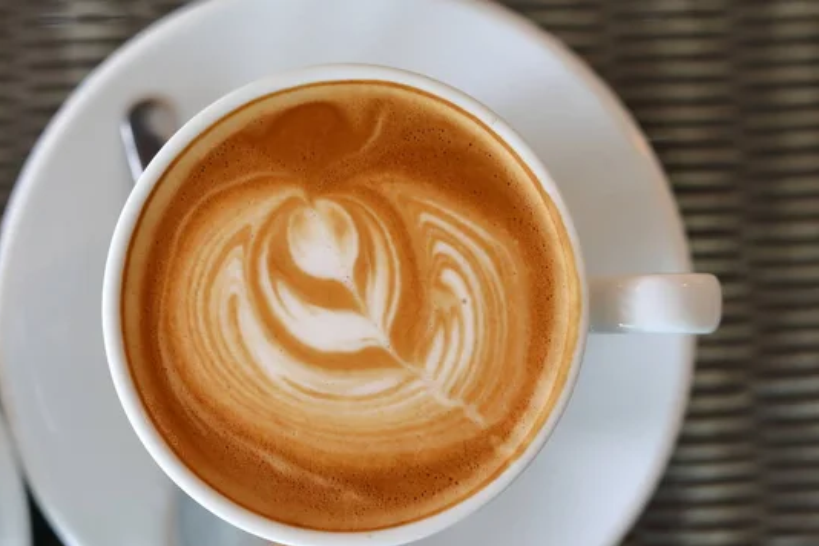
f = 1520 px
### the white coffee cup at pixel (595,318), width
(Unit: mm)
about 95 mm

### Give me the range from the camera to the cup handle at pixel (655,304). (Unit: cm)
about 29.5 cm

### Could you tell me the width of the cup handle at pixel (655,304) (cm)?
about 1.1 cm

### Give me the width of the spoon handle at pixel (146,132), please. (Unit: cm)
about 1.0 cm

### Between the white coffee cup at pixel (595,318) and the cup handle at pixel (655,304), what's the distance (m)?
about 0.016 m

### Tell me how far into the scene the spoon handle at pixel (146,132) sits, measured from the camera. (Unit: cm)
about 33.6 cm

